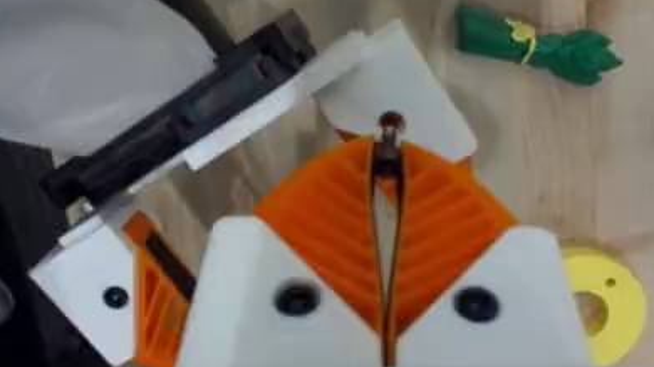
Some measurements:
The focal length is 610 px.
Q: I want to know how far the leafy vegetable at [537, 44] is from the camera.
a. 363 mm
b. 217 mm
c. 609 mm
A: a
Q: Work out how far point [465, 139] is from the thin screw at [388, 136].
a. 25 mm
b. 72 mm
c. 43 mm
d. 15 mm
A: c
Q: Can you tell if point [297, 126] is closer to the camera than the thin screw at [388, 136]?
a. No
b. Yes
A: a
